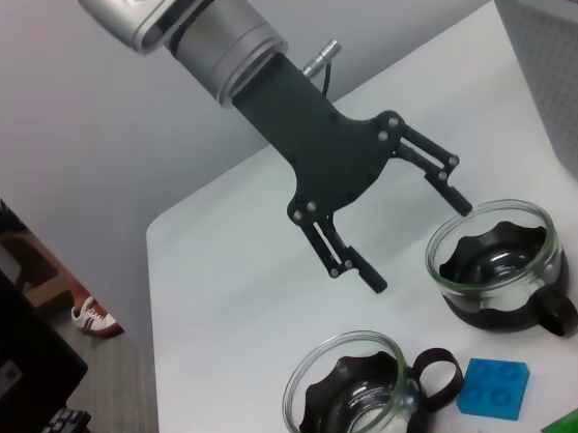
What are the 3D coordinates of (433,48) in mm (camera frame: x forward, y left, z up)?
(745, -171, 199)

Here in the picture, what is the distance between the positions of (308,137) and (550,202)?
0.190 meters

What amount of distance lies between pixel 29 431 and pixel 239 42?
0.594m

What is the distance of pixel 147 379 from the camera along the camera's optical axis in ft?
5.942

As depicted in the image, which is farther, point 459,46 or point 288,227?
point 459,46

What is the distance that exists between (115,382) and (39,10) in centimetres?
140.5

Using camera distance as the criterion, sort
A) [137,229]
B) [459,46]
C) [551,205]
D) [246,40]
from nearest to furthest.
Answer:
1. [246,40]
2. [551,205]
3. [459,46]
4. [137,229]

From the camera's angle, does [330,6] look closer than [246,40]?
No

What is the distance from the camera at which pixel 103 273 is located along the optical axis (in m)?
0.891

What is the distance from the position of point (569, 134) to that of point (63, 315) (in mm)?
2297

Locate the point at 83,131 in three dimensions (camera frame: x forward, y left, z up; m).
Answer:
(0.785, 0.257, 0.107)

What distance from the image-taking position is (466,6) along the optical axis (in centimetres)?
80.2

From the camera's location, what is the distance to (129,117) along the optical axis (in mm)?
788

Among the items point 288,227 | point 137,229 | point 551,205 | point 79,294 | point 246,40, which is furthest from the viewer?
point 79,294

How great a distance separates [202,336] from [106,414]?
140.8 cm

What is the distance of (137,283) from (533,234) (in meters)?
0.646

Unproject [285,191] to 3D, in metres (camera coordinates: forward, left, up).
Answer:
(0.663, 0.004, 0.027)

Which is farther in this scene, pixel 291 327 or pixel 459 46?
pixel 459 46

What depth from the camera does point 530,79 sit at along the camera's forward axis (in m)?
0.406

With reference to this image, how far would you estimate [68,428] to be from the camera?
84.3cm

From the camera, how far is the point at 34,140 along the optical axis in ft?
2.558

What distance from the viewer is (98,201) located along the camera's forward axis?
836 millimetres

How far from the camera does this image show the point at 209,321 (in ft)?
1.805
